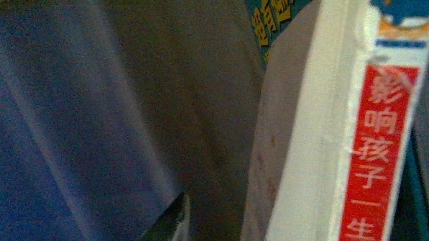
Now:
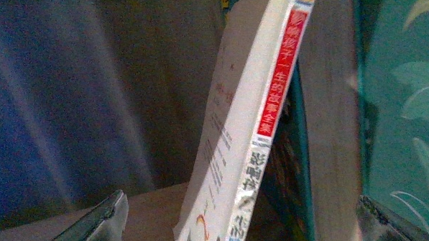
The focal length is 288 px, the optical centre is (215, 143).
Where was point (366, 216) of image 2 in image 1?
on the gripper
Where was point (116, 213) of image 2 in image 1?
on the gripper
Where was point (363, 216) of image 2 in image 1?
on the gripper
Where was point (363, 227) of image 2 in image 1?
on the gripper
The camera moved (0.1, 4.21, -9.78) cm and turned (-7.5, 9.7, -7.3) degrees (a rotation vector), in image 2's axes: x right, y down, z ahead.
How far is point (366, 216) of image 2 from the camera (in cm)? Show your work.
In image 1: it moves with the camera, so can't triangulate
Depth by eye ≈ 9.5 cm
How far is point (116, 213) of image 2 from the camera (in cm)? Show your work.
In image 1: it moves with the camera, so can't triangulate
Depth by eye ≈ 9.2 cm
